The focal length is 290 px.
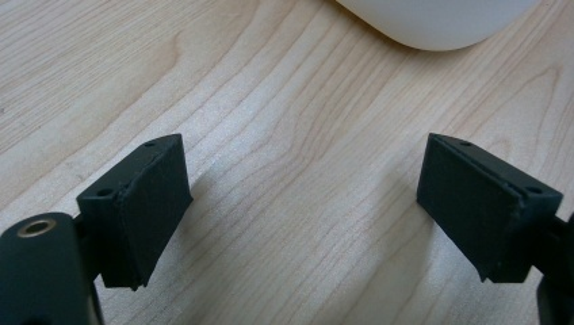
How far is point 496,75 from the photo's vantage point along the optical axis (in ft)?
0.42

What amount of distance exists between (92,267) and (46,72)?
0.10 meters

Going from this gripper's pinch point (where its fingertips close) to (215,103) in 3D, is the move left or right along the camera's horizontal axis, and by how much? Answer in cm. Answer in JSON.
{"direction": "left", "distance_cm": 3.3}

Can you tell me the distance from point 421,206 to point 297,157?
4.7 cm

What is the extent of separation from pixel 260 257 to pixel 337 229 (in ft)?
0.09

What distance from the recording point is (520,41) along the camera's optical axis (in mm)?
135

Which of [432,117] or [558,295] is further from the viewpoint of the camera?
[432,117]

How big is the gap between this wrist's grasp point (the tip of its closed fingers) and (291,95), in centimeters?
2.6

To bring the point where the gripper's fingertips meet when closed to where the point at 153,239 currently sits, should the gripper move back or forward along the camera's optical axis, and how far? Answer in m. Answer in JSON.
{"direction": "back", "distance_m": 0.034}

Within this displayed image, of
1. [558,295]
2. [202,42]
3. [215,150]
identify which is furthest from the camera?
[202,42]

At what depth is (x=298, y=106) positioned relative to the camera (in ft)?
0.39

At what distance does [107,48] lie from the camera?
128 mm

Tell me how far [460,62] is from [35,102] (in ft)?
0.58

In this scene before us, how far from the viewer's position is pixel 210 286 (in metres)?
0.09

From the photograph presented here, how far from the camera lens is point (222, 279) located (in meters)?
0.09

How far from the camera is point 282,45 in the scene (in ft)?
0.43

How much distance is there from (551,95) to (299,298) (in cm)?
13.3

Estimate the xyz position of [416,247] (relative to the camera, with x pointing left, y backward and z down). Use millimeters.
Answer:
(-43, -97, 28)

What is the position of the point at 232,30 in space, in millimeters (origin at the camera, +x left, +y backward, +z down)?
(25, -133, -60)

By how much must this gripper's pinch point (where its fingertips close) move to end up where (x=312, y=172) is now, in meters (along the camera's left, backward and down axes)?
(-0.004, 0.001, 0.008)

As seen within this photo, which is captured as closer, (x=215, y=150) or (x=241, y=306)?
(x=241, y=306)

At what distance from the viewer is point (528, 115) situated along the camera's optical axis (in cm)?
11.9

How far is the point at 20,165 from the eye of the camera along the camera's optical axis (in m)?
0.10

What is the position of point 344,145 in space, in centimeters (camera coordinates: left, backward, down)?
(-2.2, -11.1, -0.6)

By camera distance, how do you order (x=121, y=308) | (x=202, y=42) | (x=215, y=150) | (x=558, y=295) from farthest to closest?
1. (x=202, y=42)
2. (x=215, y=150)
3. (x=121, y=308)
4. (x=558, y=295)

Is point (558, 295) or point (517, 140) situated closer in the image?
point (558, 295)

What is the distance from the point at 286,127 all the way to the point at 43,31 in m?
0.12
